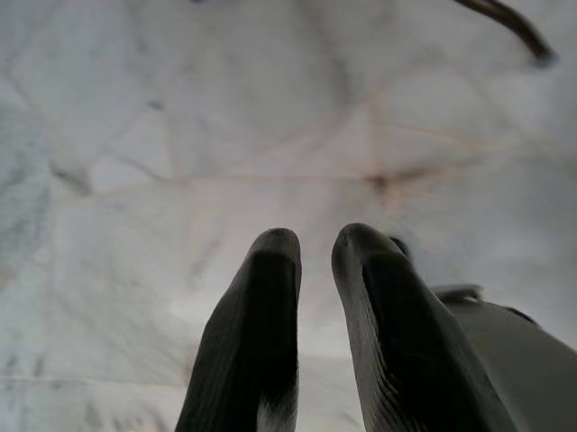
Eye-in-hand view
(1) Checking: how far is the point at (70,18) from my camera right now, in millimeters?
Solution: Approximately 814 millimeters
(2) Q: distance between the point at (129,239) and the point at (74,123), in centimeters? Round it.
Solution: Approximately 29 centimeters
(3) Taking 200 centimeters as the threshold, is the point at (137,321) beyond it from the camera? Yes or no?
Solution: No
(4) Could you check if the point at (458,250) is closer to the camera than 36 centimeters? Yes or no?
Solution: No
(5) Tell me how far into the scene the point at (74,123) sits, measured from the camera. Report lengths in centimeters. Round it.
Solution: Approximately 80 centimeters
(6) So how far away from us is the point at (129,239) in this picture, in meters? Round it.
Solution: Approximately 0.76 meters
